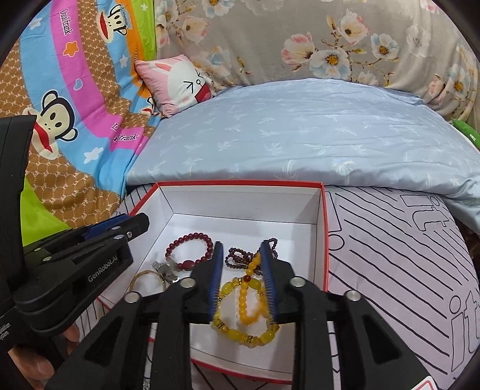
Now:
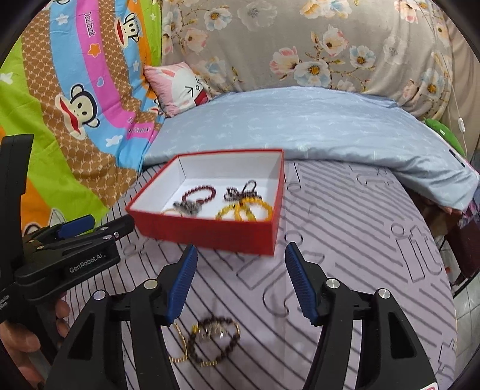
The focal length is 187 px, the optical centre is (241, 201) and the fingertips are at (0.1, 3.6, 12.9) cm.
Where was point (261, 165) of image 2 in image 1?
[285, 204]
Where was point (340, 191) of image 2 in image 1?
[396, 247]
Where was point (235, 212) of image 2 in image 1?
[241, 295]
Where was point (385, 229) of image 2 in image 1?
[444, 309]
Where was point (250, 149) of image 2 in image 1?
[269, 180]
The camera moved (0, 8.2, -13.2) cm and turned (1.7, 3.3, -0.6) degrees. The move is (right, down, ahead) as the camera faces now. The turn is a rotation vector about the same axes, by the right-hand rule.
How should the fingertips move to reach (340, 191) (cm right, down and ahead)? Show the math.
Same point in image 1: (396, 247)
Lens distortion: too large to triangulate
Depth by eye: about 30.3 cm
Right of the camera: about 18.0 cm
Down from the camera: about -1.9 cm
Offset = (right, down, depth) - fingertips = (18.0, -1.9, 30.3) - (0.1, 3.6, 12.9) = (17.9, -5.5, 17.4) cm
If I closed now, would that point be between the fingertips? no
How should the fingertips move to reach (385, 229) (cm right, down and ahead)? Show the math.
Same point in image 1: (444, 309)
Lens distortion: too large to triangulate
Depth by eye: about 21.9 cm
Right of the camera: about 22.2 cm
Down from the camera: about 4.3 cm
Offset = (right, down, depth) - fingertips = (22.2, 4.3, 21.9) - (0.1, 3.6, 12.9) = (22.1, 0.7, 9.0) cm
If I closed now, would that point be between the fingertips? no
